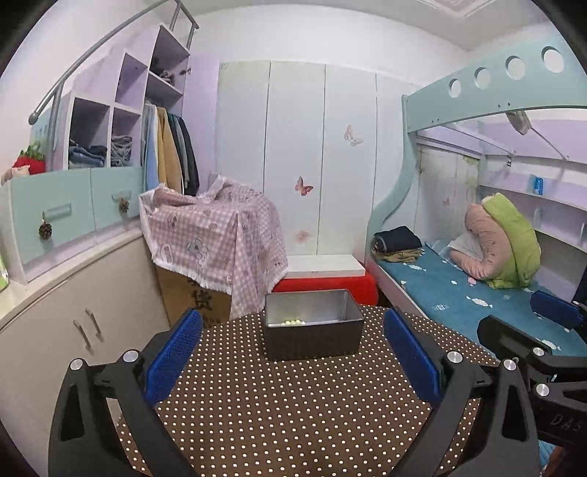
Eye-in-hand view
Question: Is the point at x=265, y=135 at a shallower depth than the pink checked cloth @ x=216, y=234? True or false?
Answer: False

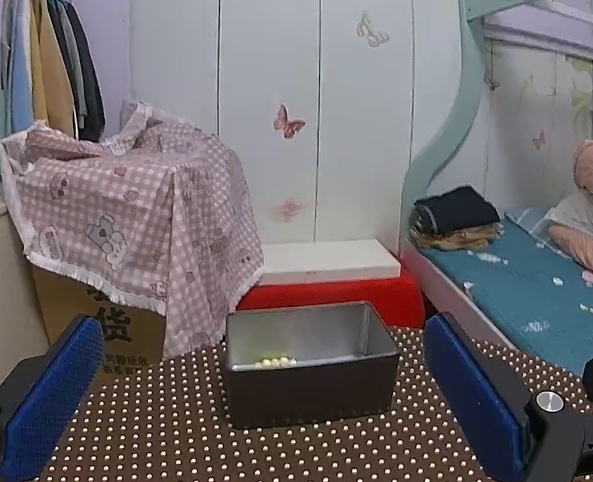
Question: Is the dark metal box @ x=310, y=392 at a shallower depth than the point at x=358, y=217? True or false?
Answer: True

